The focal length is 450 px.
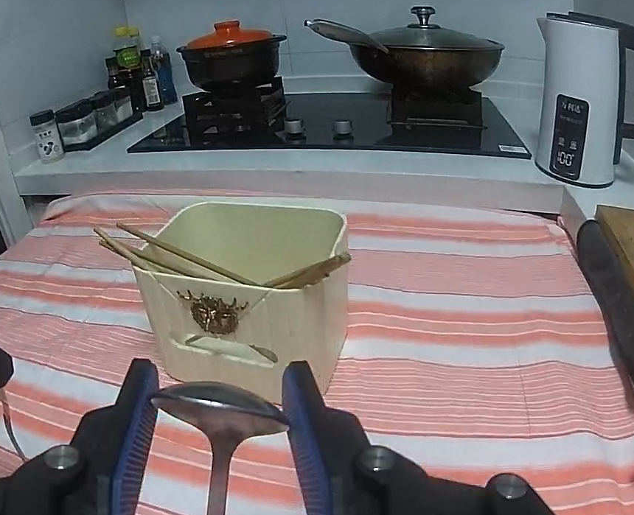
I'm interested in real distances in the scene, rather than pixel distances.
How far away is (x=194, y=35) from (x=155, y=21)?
0.137 metres

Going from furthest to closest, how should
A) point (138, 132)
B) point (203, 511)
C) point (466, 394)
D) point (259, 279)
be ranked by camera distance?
point (138, 132) > point (259, 279) > point (466, 394) > point (203, 511)

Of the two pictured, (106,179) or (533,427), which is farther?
(106,179)

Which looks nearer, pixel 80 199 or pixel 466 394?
pixel 466 394

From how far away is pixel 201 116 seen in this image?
915 millimetres

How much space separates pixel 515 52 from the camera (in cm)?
102.3

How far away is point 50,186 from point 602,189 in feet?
3.261

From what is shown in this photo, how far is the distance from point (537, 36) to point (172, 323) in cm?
113.6

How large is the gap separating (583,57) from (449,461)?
1.784 feet

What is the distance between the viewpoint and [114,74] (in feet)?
3.470

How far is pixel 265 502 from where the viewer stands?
29.4 cm

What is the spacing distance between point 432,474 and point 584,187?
498mm

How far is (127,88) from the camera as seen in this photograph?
1025 millimetres

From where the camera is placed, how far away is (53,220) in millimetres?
718

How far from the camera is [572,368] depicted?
37.5 centimetres

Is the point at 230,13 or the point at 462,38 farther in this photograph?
the point at 230,13

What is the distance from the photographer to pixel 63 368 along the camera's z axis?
0.401 metres

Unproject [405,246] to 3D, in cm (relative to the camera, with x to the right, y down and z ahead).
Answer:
(11.6, -1.4, 58.2)

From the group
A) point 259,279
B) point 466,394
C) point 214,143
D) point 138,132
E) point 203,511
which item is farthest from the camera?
point 138,132

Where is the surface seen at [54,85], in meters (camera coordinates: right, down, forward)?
(-0.603, -0.414, 0.883)

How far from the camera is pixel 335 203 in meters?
0.654

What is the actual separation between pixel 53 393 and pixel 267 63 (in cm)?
77.8

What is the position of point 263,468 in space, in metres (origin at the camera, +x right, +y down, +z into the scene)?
(-0.035, 0.162, 0.320)
